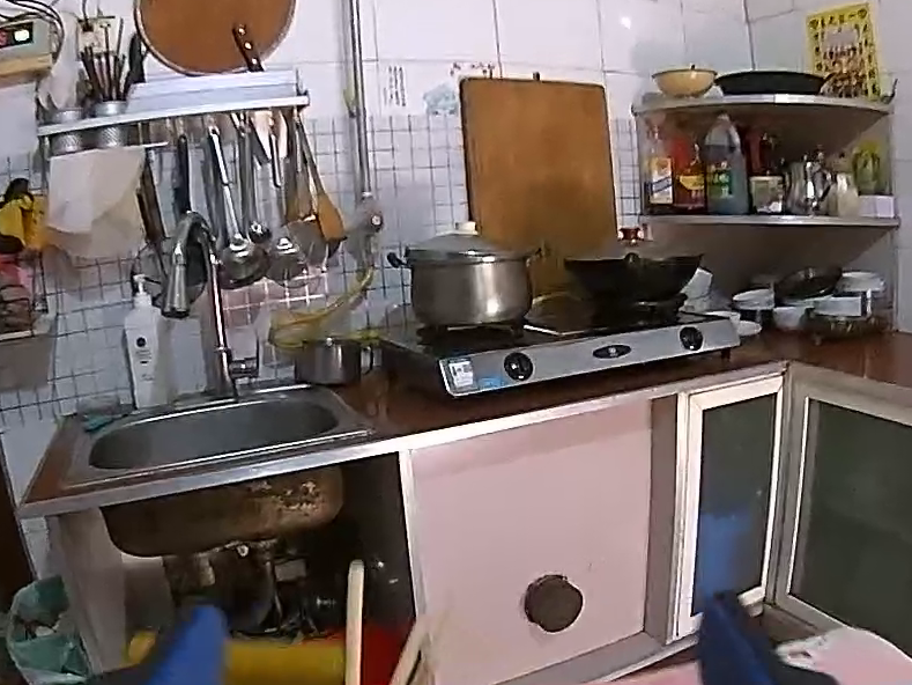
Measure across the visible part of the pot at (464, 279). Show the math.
Real span ≈ 22.9 cm
Opposite edges: (410, 277), (527, 270)
Span in the image = √((527 − 410)² + (277 − 270)²) = 117 px
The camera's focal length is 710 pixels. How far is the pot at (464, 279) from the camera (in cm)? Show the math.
Depth = focal length × real span ÷ span in the image = 710 × 22.9 ÷ 117 = 139.0 cm
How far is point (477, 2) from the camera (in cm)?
163.0
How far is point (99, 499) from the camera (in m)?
0.958
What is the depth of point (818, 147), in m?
1.758
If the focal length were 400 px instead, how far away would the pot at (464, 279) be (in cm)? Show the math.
Depth = focal length × real span ÷ span in the image = 400 × 22.9 ÷ 117 = 78.3 cm
